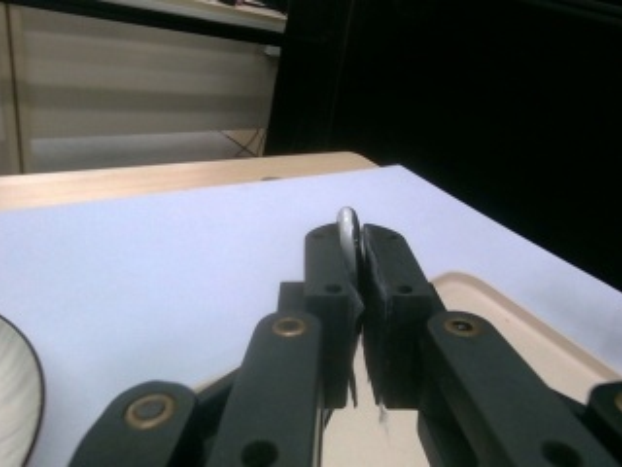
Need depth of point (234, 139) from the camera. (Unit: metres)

1.816

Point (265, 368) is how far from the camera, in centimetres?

6.1

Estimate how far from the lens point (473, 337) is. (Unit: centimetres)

6.8

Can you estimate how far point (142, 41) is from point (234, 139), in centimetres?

55.0

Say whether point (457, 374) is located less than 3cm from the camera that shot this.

no

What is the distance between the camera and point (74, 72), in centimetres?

127.7

